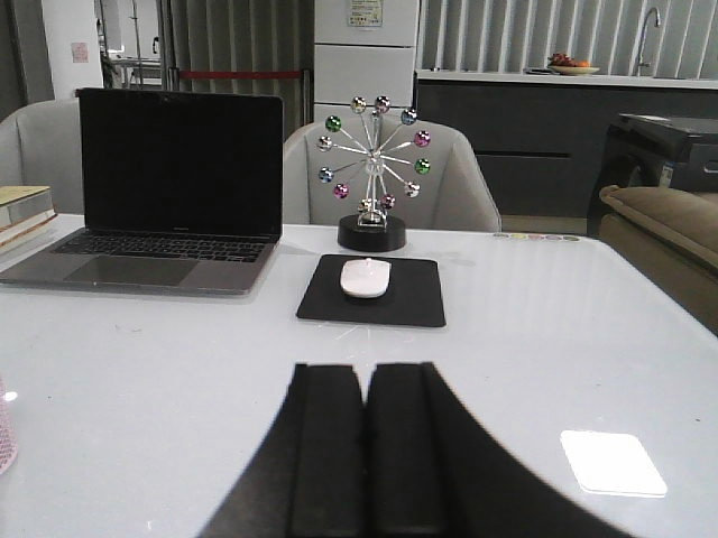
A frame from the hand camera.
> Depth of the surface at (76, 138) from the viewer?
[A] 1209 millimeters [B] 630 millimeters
[A] 1209 millimeters
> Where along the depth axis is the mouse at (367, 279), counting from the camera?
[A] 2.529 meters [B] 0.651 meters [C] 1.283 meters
[B] 0.651 meters
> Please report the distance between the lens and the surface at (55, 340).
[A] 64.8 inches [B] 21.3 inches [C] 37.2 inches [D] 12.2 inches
[B] 21.3 inches
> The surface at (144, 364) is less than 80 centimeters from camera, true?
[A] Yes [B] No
[A] Yes
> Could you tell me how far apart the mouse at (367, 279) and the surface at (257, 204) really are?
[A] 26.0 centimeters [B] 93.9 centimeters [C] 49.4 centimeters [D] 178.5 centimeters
[A] 26.0 centimeters
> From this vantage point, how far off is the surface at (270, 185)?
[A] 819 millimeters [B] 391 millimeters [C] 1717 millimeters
[A] 819 millimeters
